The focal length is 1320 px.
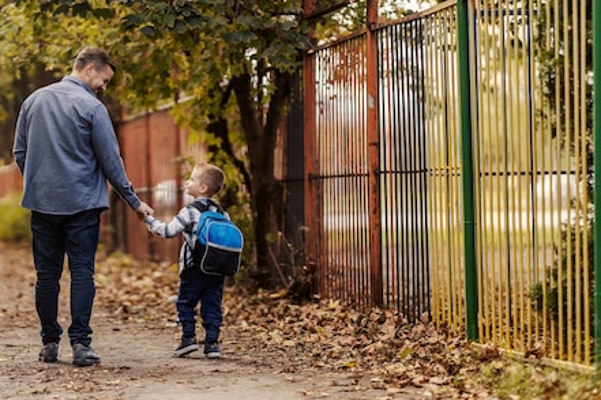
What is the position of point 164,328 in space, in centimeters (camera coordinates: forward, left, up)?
(1089, 113, -107)

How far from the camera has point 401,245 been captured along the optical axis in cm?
973

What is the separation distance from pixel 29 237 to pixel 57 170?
20584 mm

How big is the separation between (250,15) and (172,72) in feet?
6.18

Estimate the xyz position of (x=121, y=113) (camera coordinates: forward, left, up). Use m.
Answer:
(22.54, 3.06, 1.48)

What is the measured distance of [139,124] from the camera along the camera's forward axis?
20808 millimetres

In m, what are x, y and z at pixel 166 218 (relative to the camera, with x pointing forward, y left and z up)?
(18.84, 1.91, -0.26)

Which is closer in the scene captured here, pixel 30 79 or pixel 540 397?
pixel 540 397

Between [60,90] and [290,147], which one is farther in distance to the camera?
[290,147]

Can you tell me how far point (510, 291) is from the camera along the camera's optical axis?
7.79 meters

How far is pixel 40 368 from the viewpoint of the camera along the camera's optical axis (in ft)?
27.7

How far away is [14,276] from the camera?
18.4 m

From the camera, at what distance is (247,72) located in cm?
1242

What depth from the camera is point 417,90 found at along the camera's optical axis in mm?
9263

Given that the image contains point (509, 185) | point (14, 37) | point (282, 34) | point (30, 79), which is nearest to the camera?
point (509, 185)

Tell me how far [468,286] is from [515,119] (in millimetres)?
1204

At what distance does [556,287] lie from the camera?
23.7ft

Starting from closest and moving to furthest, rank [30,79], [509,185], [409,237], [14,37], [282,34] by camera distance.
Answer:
[509,185] < [409,237] < [282,34] < [14,37] < [30,79]

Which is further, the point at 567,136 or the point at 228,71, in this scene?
the point at 228,71

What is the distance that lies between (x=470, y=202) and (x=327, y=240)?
326cm

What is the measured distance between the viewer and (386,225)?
10.1 metres

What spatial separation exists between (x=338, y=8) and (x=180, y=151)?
282 inches

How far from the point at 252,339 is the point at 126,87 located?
14.0ft
